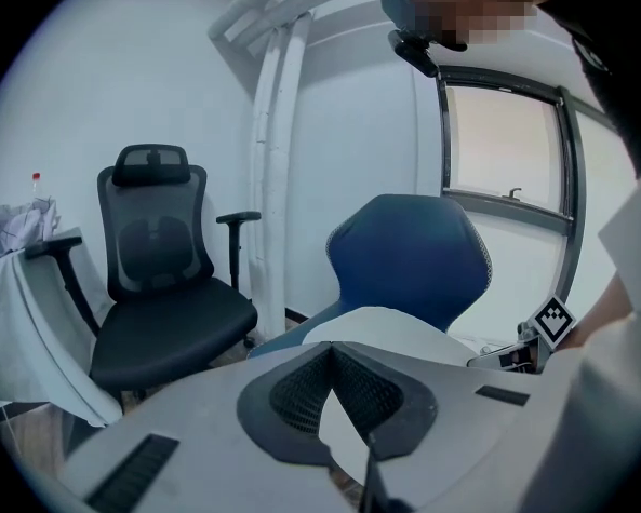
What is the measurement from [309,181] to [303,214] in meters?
0.17

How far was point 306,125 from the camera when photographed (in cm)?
74.9

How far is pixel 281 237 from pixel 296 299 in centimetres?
45.7

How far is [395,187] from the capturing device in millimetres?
598

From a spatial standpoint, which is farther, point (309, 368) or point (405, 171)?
point (405, 171)

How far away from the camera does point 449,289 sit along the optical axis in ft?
1.11

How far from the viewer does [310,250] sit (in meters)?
0.88

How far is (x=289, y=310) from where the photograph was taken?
3.555 feet

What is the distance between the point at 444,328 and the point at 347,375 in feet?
1.43

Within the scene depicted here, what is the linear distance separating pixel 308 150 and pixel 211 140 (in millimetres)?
561

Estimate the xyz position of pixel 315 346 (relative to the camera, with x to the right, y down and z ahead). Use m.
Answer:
(-0.004, 0.058, 0.096)

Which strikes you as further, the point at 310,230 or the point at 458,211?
the point at 310,230

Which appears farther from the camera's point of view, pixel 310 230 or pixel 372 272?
pixel 310 230

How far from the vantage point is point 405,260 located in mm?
416

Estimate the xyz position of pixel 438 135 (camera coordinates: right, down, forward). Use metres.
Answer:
(0.441, -0.466, 0.457)

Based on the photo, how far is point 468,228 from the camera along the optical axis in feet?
1.03

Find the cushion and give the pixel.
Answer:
(389, 327)

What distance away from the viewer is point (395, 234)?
43.7 centimetres
